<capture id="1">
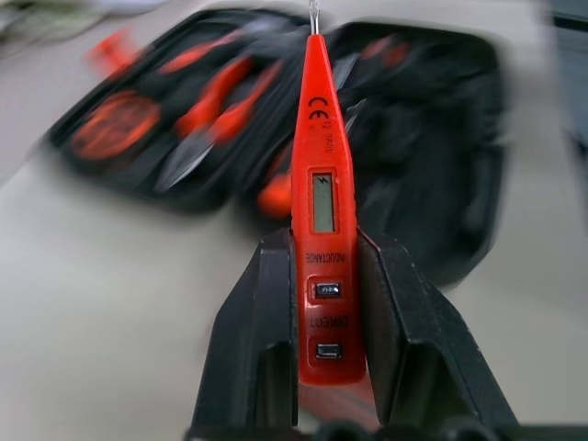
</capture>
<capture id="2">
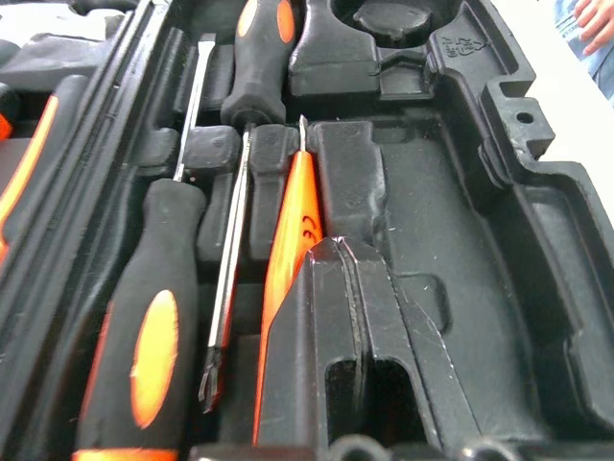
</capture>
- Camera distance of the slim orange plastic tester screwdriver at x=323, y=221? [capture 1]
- 88 mm
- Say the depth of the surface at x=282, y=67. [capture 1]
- 280 mm
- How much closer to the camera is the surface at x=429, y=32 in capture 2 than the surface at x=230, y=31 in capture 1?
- 157 mm
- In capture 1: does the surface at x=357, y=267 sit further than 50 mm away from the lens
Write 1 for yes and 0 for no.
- 1
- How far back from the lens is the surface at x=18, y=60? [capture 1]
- 342 mm
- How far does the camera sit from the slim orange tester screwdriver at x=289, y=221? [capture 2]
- 107 mm
